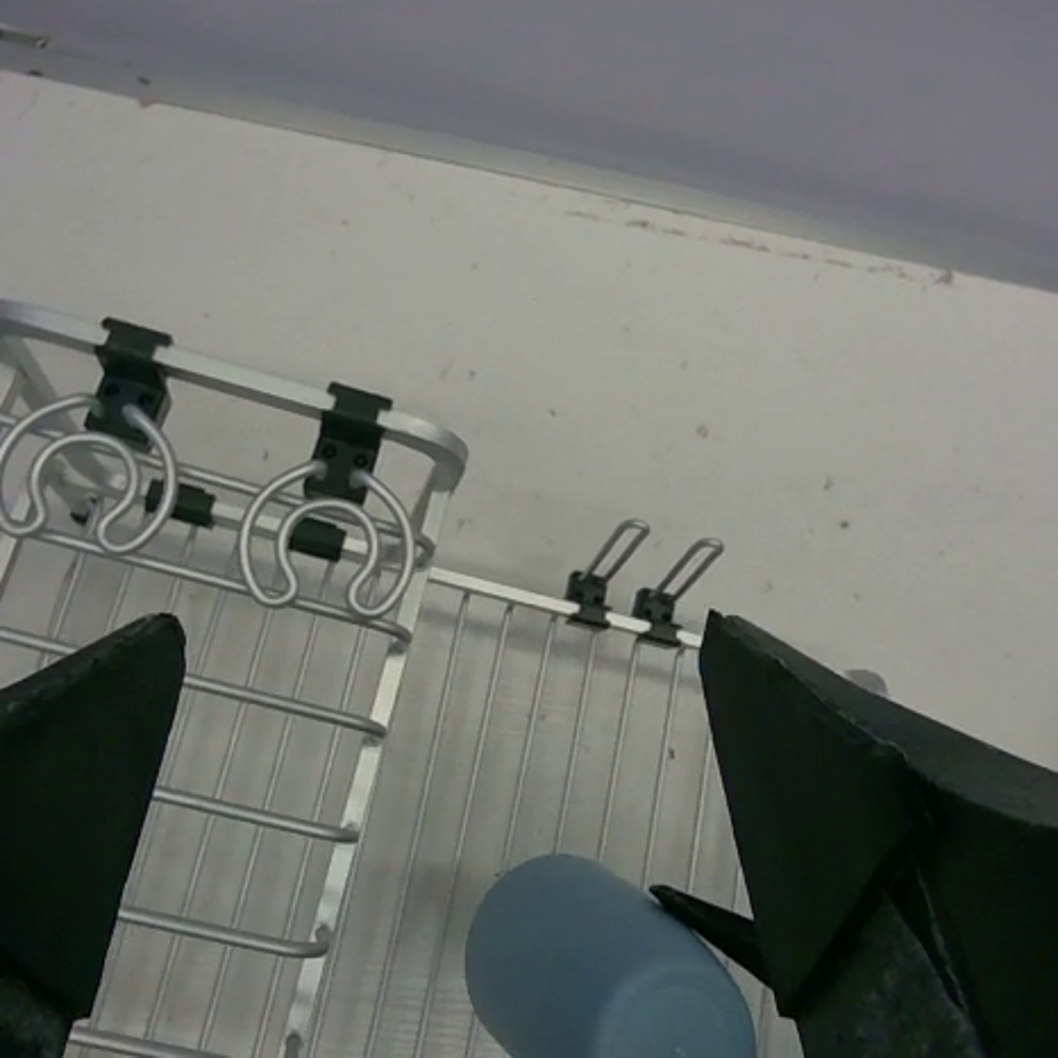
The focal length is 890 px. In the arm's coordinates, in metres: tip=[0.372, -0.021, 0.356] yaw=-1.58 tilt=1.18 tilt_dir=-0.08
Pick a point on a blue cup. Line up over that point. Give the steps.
Blue cup: pixel (582, 972)
Going straight down, the gripper lands at: (375, 732)
Offset right in the image ~ 0.067 m
Offset up in the image ~ -0.067 m
Image right, in the arm's axes = (cos(yaw), sin(yaw)) = (cos(-1.58), sin(-1.58)) = (-0.009, -1.000)
Image up, in the arm's axes = (-sin(yaw), cos(yaw)) = (1.000, -0.009)
Move = offset right * image right + offset up * image up = 0.067 * (-0.009, -1.000) + (-0.067) * (1.000, -0.009) = (-0.068, -0.066) m
Goal = tip + move = (0.372, -0.021) + (-0.068, -0.066) = (0.304, -0.087) m
Length of the move = sqrt((-0.068)**2 + (-0.066)**2) = 0.095 m
Lined up before the move (within 0.02 m)? 0.095 >= 0.02, so no
